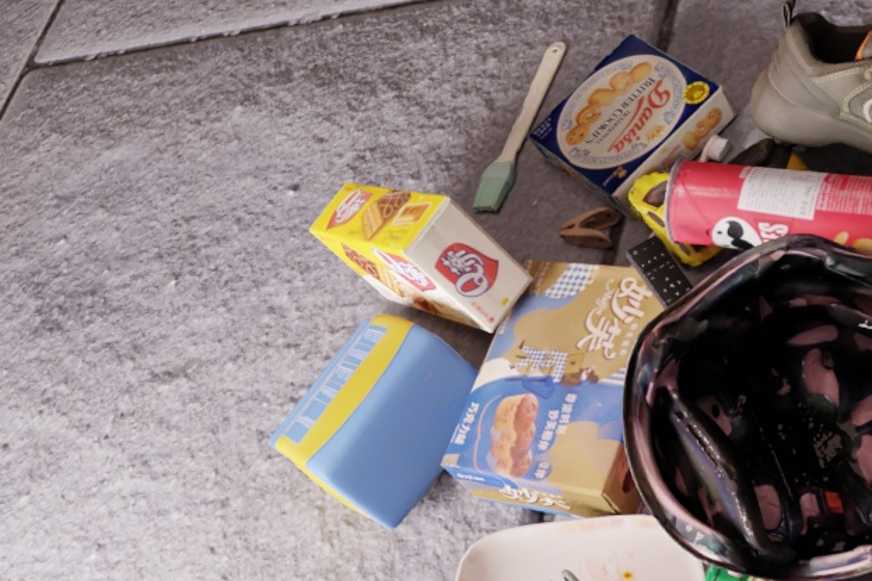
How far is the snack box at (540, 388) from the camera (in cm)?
105.7
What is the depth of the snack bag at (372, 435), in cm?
113.9
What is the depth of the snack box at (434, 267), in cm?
113.8
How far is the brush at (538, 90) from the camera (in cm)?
129.3
